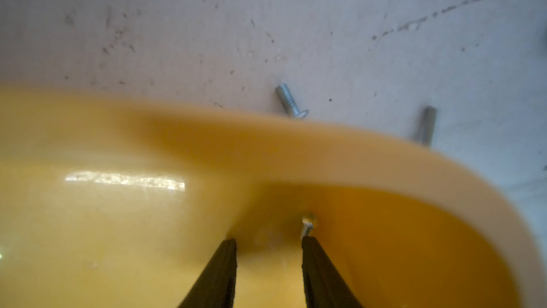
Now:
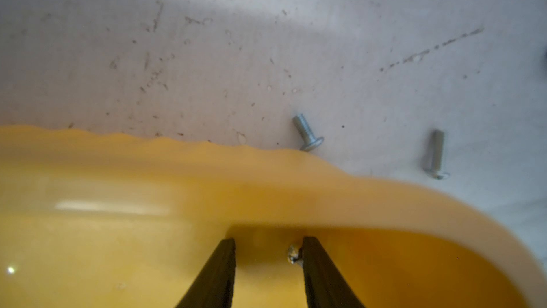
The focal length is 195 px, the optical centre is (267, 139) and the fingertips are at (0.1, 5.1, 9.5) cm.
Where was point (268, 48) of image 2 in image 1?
[249, 8]
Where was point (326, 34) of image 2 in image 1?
out of view
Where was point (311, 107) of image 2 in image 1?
[296, 77]
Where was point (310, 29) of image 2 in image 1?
out of view
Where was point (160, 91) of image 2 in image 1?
[126, 53]
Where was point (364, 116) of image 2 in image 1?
[353, 89]
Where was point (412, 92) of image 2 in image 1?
[406, 64]
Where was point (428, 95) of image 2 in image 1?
[422, 68]
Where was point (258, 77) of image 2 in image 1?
[237, 41]
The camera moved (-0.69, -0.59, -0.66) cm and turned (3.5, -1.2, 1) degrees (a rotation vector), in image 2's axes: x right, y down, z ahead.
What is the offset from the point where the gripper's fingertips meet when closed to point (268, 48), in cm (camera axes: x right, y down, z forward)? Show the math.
In image 1: (249, 8)
Lens distortion: small
Corrected for the turn = (249, 8) rotated by (-3.5, 1.2, -1) degrees = (252, 25)
Shift in y = 25 - 48 = -23 px
Pixels from centre = 25 - 139 = -114 px
Depth = (focal length * move down - pixels from centre * move ahead) / shift = (195 * (-0.59) - (-114) * (-0.66)) / (-23) = (-115.05 - 75.24) / (-23) = -190.29 / (-23) = 8.3 cm
Right of the camera ≈ 0.1 cm
Down from the camera ≈ -3.6 cm
From the fingertips = (right, down, depth) - fingertips = (0.1, -3.6, 8.3) - (0.1, 5.1, 9.5) = (0.0, -8.7, -1.2) cm
Between the fingers? no
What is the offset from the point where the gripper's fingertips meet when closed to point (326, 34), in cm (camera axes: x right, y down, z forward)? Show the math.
In image 1: out of view, so can't triangulate
Estimated depth ≈ 8.7 cm
Right of the camera ≈ 2.6 cm
Down from the camera ≈ -4.4 cm
From the fingertips = (right, down, depth) - fingertips = (2.6, -4.4, 8.7) - (0.1, 5.1, 9.5) = (2.5, -9.5, -0.8) cm
Between the fingers? no
